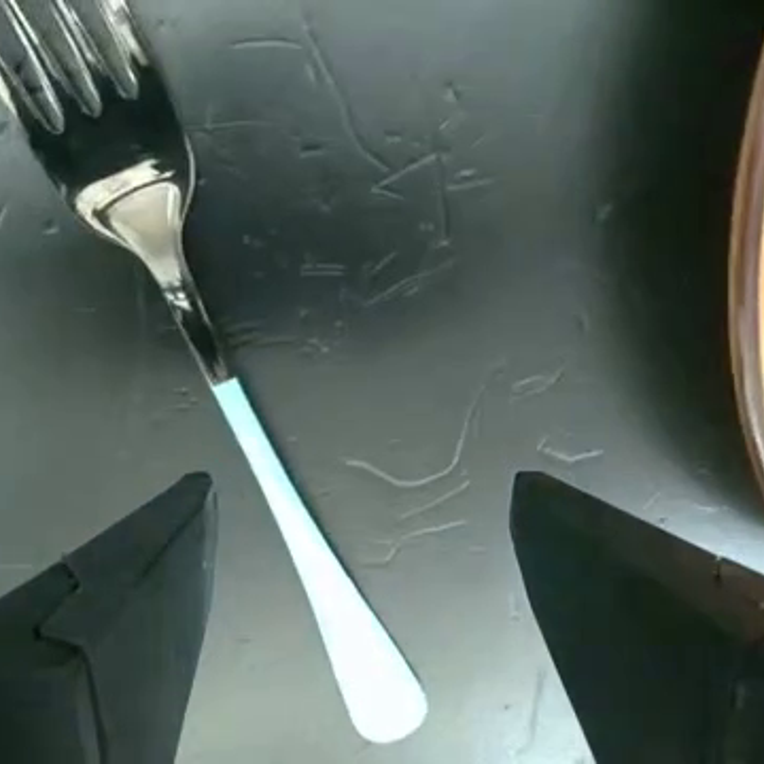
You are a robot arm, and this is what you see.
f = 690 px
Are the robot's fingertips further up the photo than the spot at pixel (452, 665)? yes
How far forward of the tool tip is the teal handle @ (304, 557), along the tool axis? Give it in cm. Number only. 4.0
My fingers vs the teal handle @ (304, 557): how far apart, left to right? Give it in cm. 1.1 left
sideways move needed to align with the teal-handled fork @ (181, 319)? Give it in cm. 3.6 left
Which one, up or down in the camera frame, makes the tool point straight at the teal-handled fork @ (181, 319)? up
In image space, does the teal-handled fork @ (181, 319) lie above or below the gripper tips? above
